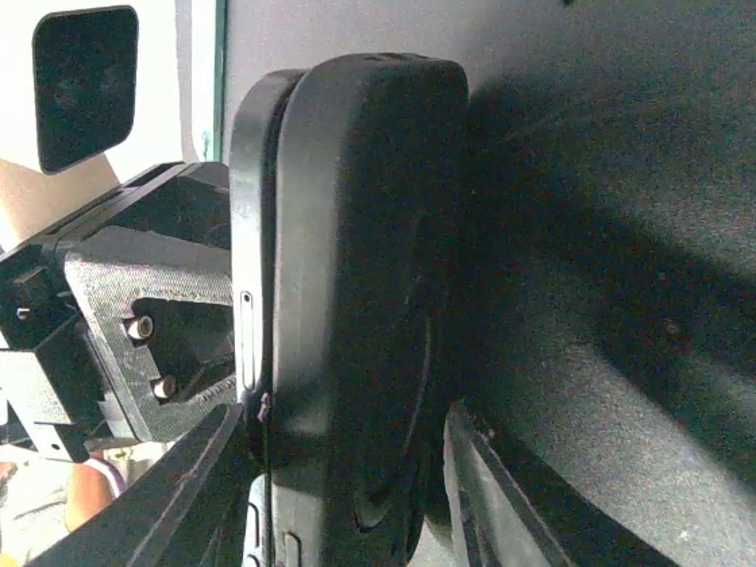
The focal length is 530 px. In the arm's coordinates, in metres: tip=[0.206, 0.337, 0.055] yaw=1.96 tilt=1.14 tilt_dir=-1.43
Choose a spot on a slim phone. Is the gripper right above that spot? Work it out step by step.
Slim phone: pixel (251, 258)
Spot straight below the gripper: (365, 423)
Gap right in the picture ≈ -0.009 m
Gap up in the picture ≈ 0.032 m
Picture right, in the arm's axes = (cos(yaw), sin(yaw)) = (cos(1.96), sin(1.96)) = (-0.379, 0.925)
Picture up, in the arm's axes = (-sin(yaw), cos(yaw)) = (-0.925, -0.379)
Move = gap right × picture right + gap up × picture up = -0.009 × (-0.379, 0.925) + 0.032 × (-0.925, -0.379) = (-0.026, -0.020) m
Goal = tip + move = (0.206, 0.337) + (-0.026, -0.020) = (0.180, 0.317) m
Distance to move = √((-0.026)² + (-0.020)²) = 0.033 m
Lined up (within 0.02 m)? 0.033 ≥ 0.02, so no
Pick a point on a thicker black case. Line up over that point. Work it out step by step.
Thicker black case: pixel (371, 270)
Spot straight below the gripper: (365, 423)
Gap right in the picture ≈ 0.005 m
Gap up in the picture ≈ 0.031 m
Picture right, in the arm's axes = (cos(yaw), sin(yaw)) = (cos(1.96), sin(1.96)) = (-0.379, 0.925)
Picture up, in the arm's axes = (-sin(yaw), cos(yaw)) = (-0.925, -0.379)
Move = gap right × picture right + gap up × picture up = 0.005 × (-0.379, 0.925) + 0.031 × (-0.925, -0.379) = (-0.031, -0.007) m
Goal = tip + move = (0.206, 0.337) + (-0.031, -0.007) = (0.175, 0.330) m
Distance to move = √((-0.031)² + (-0.007)²) = 0.032 m
Already lined up (within 0.02 m)? 0.032 ≥ 0.02, so no
